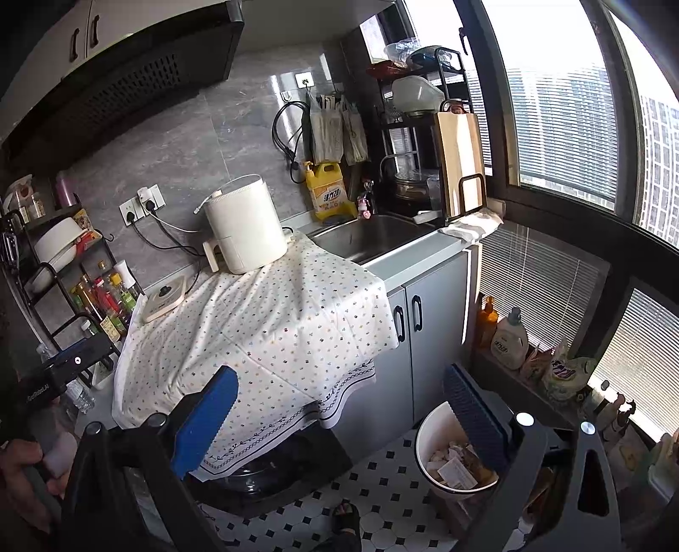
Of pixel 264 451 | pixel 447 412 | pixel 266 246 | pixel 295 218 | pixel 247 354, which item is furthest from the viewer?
pixel 295 218

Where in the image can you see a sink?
[374,236]

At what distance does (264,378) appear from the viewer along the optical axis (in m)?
0.51

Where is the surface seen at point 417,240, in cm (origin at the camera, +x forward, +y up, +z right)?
(68.8, 14.1, 21.4)

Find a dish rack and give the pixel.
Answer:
[425,140]

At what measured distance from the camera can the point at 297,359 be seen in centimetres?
52.9

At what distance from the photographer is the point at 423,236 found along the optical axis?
69.3 centimetres

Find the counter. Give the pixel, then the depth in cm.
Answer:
(411, 256), 63.3 cm

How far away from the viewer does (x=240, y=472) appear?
666 mm

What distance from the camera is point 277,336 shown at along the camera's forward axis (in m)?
0.50

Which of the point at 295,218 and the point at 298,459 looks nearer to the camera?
the point at 298,459

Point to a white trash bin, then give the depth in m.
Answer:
(429, 442), 0.542 m

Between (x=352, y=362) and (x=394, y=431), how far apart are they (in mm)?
641

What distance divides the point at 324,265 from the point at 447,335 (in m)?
0.49

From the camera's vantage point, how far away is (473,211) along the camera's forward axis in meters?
0.74

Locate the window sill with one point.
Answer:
[497,369]

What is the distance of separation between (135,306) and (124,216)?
332 millimetres

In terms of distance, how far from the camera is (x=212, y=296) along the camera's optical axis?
2.274 ft

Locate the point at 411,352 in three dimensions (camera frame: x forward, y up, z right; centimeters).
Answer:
(76.9, -18.9, 22.3)

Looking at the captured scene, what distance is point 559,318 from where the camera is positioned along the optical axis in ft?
2.18

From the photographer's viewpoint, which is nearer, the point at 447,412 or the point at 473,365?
the point at 447,412

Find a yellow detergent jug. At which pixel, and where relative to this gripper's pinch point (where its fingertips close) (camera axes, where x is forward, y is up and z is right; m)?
(329, 193), offset (0.826, 0.410, -0.039)

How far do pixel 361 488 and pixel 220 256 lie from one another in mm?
1140
